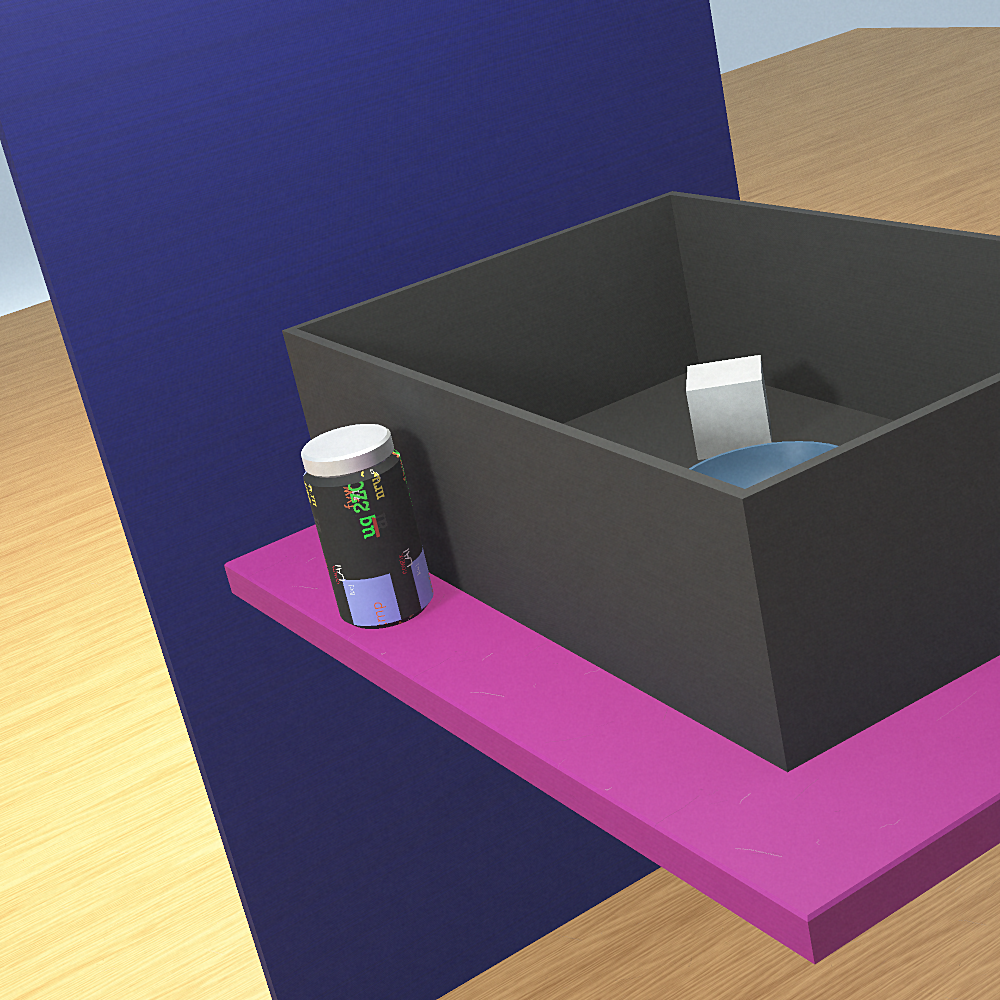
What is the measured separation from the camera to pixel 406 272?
5.553 feet

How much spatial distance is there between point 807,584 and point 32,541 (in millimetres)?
2824

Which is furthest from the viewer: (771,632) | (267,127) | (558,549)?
(267,127)

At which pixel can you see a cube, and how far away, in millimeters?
[728,405], 1389 millimeters

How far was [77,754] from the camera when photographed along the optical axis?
262.9 centimetres

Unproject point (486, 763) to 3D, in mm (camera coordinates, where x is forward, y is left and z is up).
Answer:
(1880, 15, -288)

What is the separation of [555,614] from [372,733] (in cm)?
67.8

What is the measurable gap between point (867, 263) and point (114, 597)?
2.100 m

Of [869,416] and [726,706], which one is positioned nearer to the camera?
[726,706]

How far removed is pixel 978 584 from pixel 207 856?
58.98 inches

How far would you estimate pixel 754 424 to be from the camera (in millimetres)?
1393

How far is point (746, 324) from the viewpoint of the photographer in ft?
5.021

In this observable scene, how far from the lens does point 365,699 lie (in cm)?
177.6

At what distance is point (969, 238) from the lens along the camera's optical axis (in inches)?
49.33

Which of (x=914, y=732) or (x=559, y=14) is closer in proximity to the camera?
(x=914, y=732)

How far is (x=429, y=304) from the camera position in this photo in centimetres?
145.8

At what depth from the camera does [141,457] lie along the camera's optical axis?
62.41 inches

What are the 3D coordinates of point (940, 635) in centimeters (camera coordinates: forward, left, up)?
(100.8, -25.8, -7.9)
